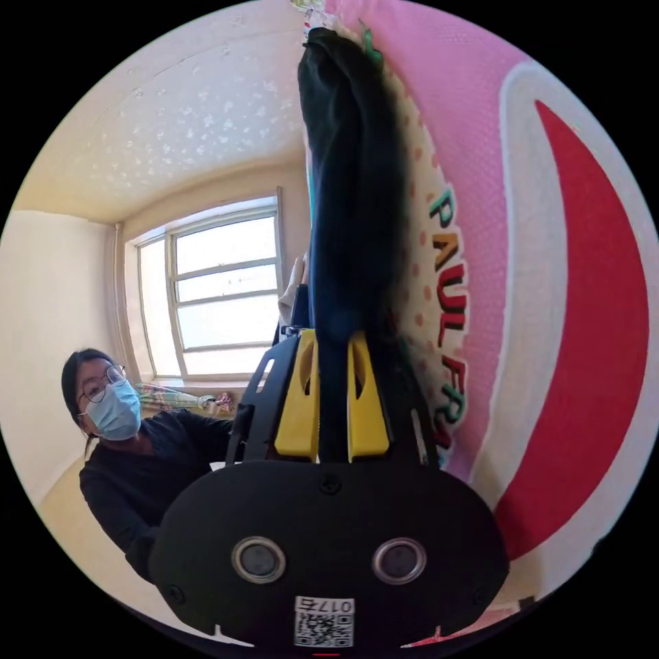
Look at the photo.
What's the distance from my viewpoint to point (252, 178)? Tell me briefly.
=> Estimated at 1.41 m.
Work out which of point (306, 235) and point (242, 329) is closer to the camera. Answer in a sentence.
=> Point (306, 235) is closest.
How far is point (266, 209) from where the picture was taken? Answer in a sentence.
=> It's about 1.69 m away.
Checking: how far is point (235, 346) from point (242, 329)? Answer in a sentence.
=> They're about 0.22 m apart.
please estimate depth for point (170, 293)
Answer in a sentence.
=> The camera is 1.78 m from point (170, 293).
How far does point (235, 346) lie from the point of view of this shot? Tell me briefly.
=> About 2.04 m from the camera.
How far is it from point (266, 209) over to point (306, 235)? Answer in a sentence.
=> My estimate is 0.62 m.
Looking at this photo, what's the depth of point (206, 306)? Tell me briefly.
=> 1.92 m, roughly.
